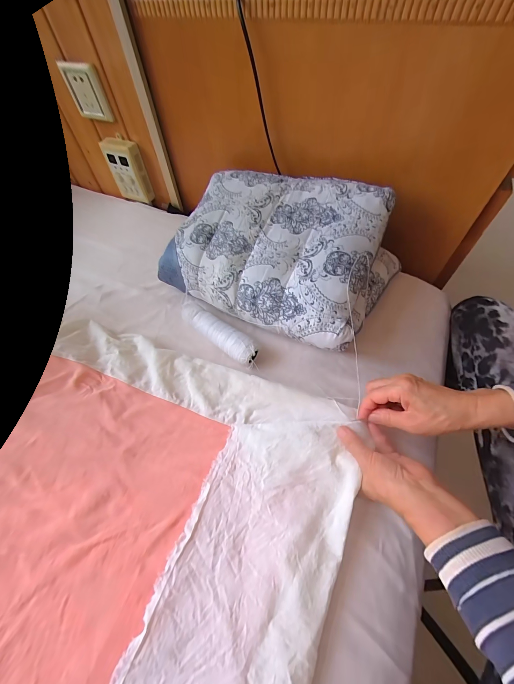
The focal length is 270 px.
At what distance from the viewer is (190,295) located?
1.584 feet

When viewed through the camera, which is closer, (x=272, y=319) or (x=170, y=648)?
(x=170, y=648)

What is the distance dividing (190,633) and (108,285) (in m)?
0.526

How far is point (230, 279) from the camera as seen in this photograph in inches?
16.47

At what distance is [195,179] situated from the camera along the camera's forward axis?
2.066 ft

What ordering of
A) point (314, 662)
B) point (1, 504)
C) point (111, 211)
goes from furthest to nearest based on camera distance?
1. point (111, 211)
2. point (1, 504)
3. point (314, 662)

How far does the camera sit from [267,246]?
1.370 feet

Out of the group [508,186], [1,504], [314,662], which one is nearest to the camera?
[314,662]

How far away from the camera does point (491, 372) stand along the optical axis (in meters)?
0.388

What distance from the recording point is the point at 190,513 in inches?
12.54

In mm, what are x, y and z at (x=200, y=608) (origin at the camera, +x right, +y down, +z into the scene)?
(-57, 266, 274)

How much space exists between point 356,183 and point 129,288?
0.439m

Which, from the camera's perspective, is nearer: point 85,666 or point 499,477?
point 85,666

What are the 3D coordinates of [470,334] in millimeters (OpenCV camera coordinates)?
(334, -12, 428)

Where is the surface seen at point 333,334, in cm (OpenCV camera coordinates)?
(10.1, -1.0, 36.4)

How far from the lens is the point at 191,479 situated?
339 millimetres

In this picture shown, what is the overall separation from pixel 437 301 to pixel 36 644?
70.7cm

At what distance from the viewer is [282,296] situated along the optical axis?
38.9cm

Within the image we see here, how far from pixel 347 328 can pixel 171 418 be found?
27.1cm

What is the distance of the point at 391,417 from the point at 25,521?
1.452 feet

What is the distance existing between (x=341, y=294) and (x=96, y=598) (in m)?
0.434

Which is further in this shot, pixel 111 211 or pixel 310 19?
pixel 111 211

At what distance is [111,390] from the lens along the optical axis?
398 millimetres
